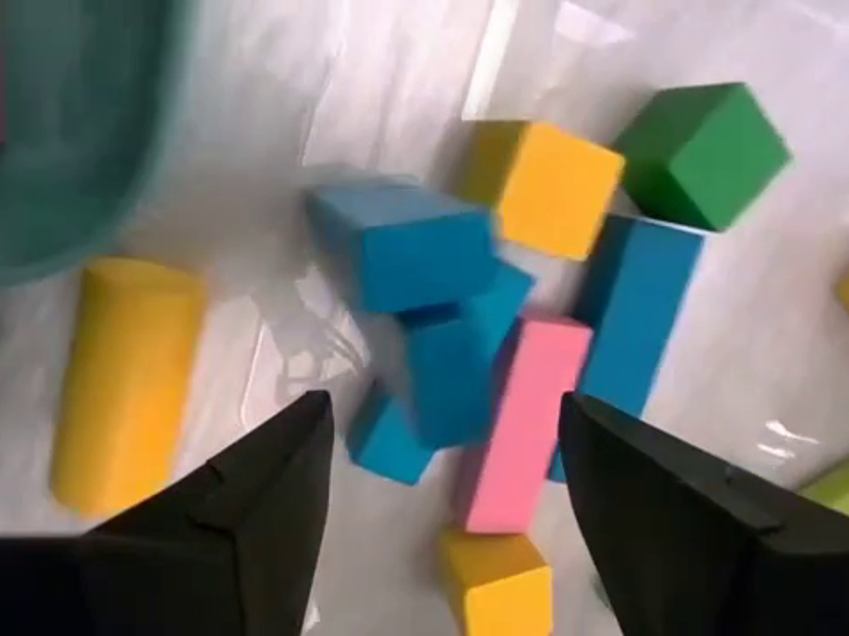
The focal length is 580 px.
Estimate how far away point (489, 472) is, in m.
0.187
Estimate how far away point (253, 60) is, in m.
0.149
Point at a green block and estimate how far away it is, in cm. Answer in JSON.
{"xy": [703, 149], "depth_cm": 15.3}
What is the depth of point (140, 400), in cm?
13.8
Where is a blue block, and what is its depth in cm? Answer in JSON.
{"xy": [404, 237], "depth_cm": 9.3}
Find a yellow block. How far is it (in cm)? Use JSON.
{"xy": [140, 299], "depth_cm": 13.3}
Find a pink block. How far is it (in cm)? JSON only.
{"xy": [506, 467], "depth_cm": 18.9}
